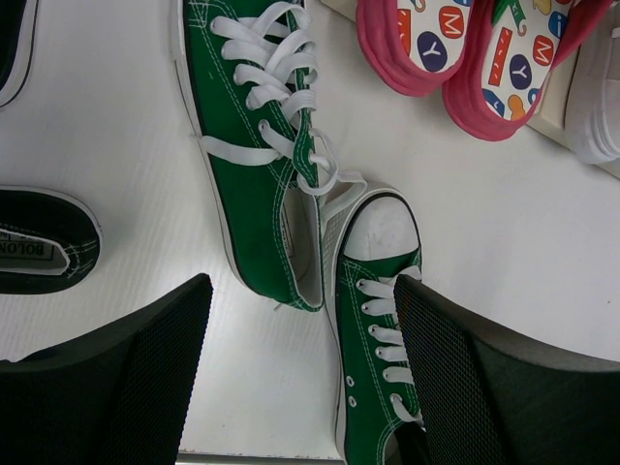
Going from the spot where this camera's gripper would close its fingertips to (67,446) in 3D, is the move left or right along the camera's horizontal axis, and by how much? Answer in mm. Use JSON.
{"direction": "left", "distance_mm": 37}

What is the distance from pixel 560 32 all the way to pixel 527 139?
0.363 feet

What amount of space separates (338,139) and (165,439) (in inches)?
10.23

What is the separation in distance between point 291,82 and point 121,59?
11.8cm

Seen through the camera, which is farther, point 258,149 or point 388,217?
point 388,217

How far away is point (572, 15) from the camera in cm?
29.8

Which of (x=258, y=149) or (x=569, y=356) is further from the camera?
(x=258, y=149)

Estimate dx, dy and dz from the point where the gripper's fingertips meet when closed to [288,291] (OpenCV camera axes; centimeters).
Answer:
(-1.1, 1.8, 9.6)

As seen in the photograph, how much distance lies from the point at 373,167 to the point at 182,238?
0.168 meters

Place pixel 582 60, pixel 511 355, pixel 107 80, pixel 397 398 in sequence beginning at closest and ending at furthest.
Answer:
pixel 511 355 → pixel 107 80 → pixel 397 398 → pixel 582 60

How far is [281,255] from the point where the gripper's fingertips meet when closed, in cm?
10.1

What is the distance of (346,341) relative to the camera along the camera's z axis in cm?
30.1

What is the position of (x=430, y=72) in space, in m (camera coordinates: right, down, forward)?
(0.082, -0.111, 0.259)

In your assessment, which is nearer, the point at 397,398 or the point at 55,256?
the point at 55,256

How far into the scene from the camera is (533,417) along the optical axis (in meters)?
0.061

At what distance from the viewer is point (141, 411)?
8.4cm

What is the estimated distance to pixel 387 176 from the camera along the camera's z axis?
0.335 meters

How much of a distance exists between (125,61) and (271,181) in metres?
0.129

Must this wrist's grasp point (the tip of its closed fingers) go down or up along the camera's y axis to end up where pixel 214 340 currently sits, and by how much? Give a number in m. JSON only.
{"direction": "down", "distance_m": 0.065}

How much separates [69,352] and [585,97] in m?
0.431

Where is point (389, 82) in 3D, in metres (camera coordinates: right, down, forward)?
(0.056, -0.108, 0.269)

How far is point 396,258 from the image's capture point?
0.297 metres

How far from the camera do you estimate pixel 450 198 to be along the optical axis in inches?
14.26

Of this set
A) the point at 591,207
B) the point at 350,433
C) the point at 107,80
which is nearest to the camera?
the point at 107,80

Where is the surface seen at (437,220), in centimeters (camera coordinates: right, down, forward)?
(12.0, -1.3, 36.0)

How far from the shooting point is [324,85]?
303 millimetres

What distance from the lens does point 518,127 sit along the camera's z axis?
302 mm
